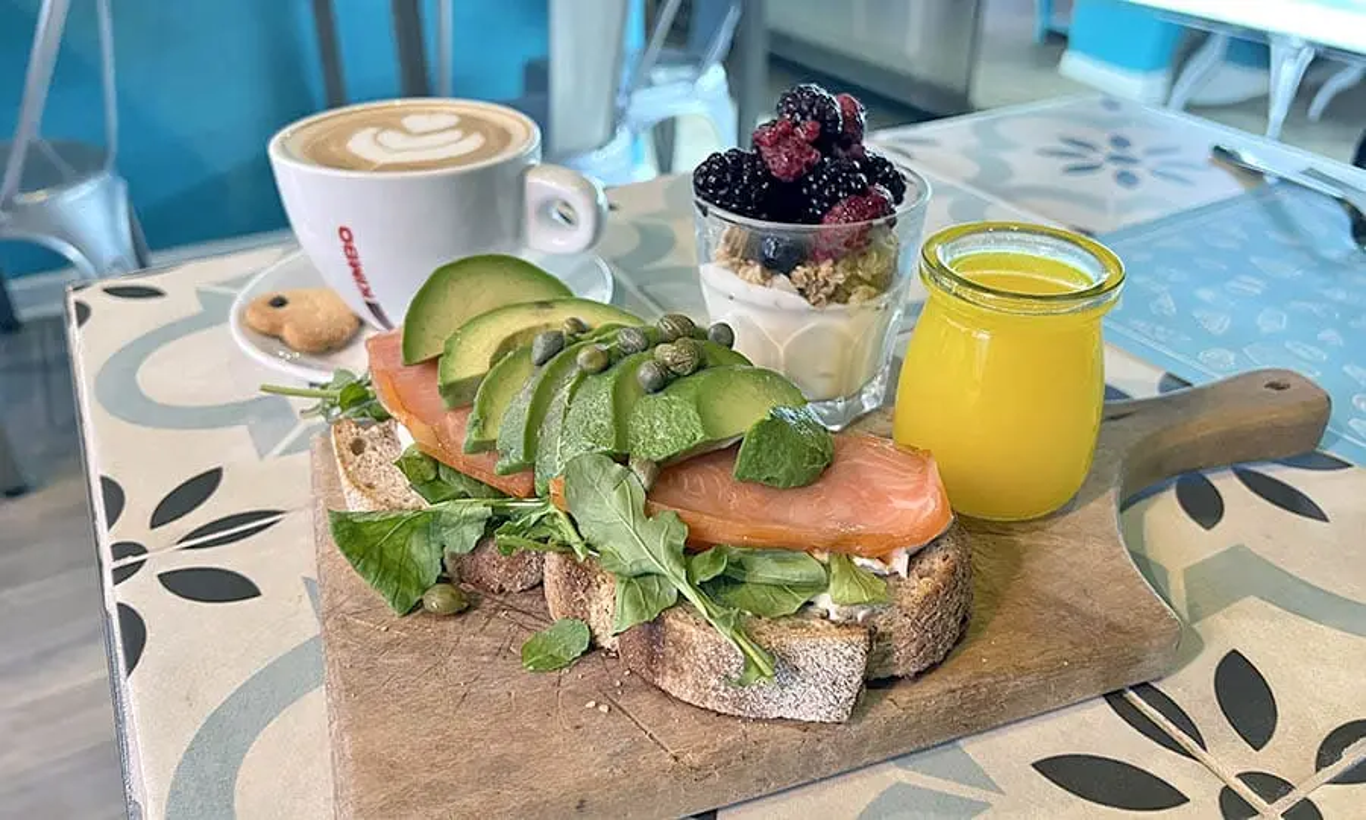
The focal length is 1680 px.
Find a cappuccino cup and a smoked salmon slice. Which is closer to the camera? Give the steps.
Cappuccino cup: pixel (424, 193), depth ~ 60.4 cm
Smoked salmon slice: pixel (708, 486), depth ~ 47.1 cm
Comparison: 47.1 < 60.4
Answer: smoked salmon slice
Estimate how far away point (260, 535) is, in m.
0.552
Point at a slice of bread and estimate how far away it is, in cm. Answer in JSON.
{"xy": [791, 640], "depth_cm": 45.1}
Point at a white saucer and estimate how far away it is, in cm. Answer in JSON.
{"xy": [352, 354], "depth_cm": 64.1}
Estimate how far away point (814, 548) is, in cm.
46.6
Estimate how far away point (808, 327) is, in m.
0.566
